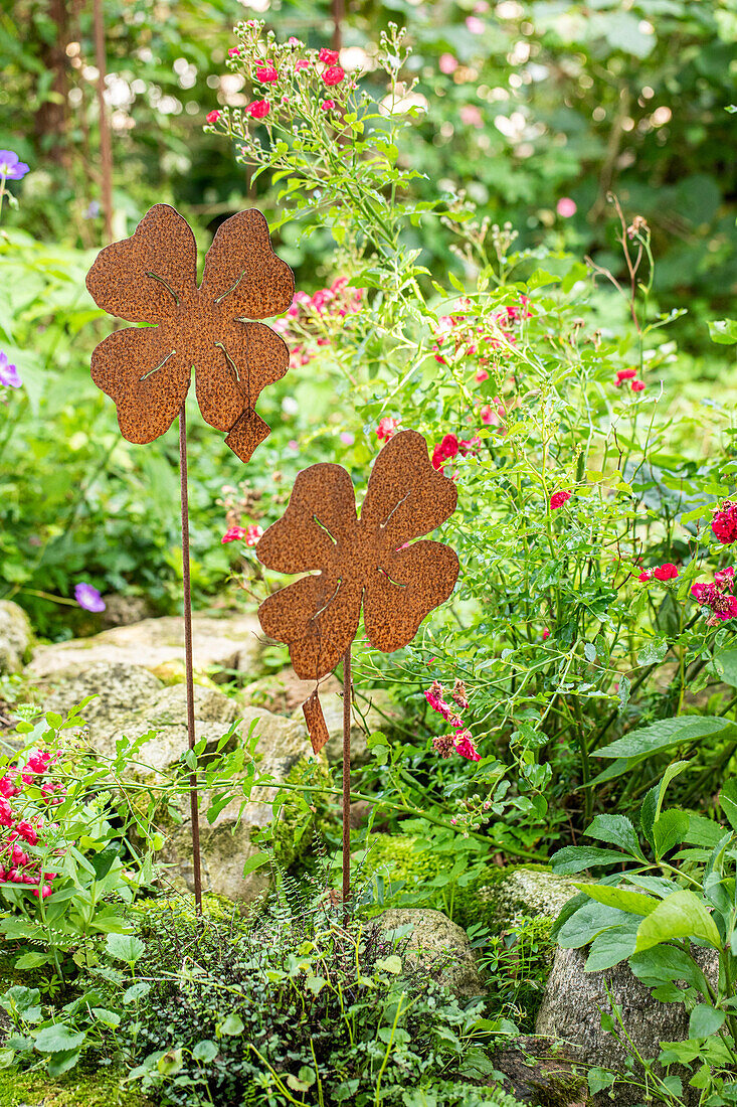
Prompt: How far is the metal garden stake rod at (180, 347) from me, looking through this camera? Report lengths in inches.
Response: ~43.4 inches

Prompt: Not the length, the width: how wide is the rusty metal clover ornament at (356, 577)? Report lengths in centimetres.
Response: ~16.3 centimetres

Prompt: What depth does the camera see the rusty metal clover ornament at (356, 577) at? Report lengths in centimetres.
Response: ~103.6 centimetres

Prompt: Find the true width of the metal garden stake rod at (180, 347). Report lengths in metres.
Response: ~0.170 metres

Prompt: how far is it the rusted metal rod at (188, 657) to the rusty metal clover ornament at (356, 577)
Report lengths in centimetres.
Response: ~17.6 centimetres

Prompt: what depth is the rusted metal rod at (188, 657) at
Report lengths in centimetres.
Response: ~109.7 centimetres

